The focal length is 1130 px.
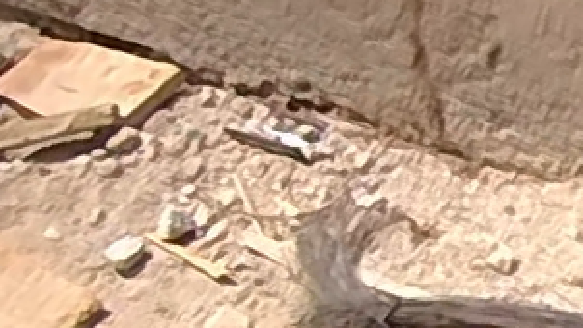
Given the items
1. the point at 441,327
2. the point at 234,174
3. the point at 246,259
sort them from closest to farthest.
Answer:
the point at 441,327
the point at 246,259
the point at 234,174

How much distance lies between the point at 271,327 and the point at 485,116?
0.857 feet

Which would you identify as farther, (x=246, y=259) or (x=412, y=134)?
(x=412, y=134)

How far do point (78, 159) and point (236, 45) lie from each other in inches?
6.89

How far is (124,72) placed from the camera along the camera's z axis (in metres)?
1.08

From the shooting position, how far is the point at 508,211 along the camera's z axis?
896mm

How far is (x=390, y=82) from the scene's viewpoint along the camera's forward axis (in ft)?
3.13

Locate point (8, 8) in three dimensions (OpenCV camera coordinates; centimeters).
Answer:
(-29.1, -16.1, 118.1)

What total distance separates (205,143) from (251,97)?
72mm

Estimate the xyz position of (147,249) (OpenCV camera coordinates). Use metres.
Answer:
(-0.110, 0.066, 0.883)

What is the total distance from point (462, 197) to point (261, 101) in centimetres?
22.4

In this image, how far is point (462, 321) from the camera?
0.79m

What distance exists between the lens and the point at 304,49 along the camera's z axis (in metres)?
1.00

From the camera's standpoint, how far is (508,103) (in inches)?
35.78

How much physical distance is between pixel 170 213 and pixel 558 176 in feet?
1.04

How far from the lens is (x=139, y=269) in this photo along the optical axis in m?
0.87

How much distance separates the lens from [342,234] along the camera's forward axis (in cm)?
87.9

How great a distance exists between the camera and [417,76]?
0.94 m

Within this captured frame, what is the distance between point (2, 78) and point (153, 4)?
16.2cm

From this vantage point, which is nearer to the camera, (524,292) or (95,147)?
(524,292)

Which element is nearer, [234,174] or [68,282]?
[68,282]

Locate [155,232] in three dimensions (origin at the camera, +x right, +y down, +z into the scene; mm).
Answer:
(-106, 54, 897)

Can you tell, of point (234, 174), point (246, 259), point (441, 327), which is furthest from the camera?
point (234, 174)
